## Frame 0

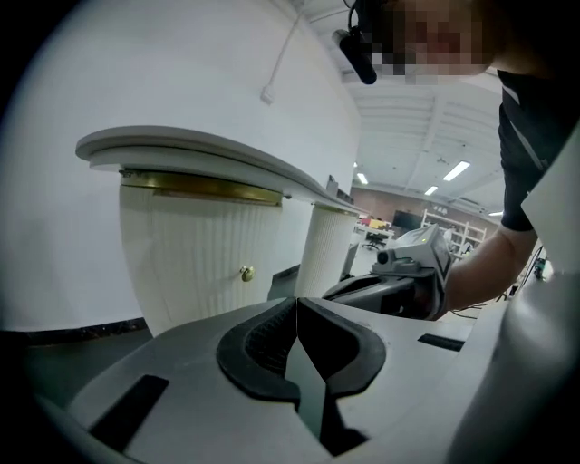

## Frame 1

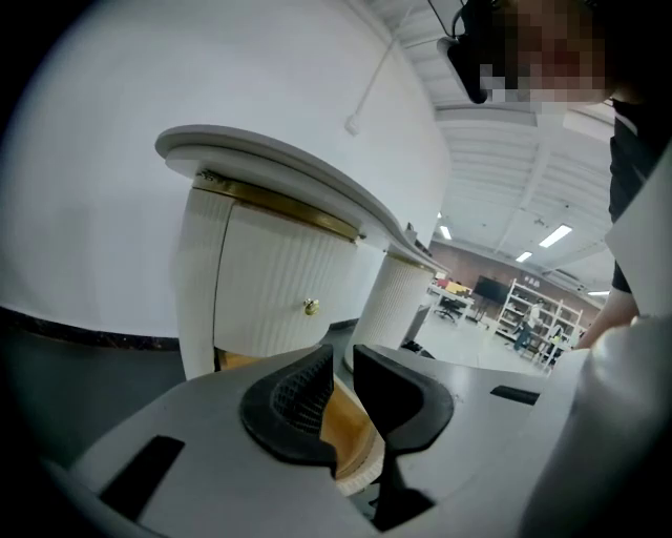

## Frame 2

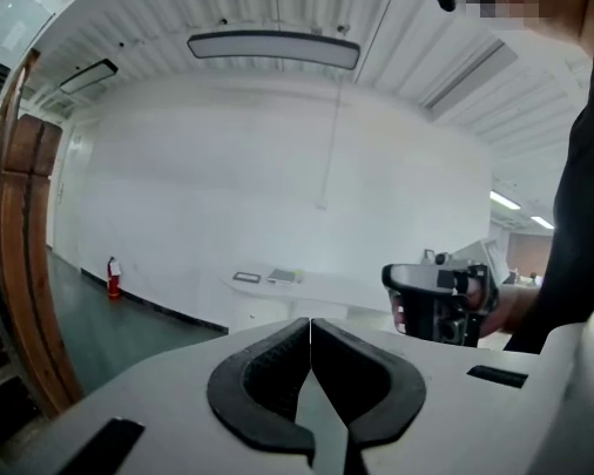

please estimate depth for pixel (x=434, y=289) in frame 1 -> The distance from the camera to pixel (x=434, y=289) in frame 1 comes out to 349.1 cm.
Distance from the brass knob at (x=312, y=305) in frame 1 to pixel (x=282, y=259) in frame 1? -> Going straight from pixel (x=282, y=259) in frame 1 to the brass knob at (x=312, y=305) in frame 1 covers 8.9 cm.
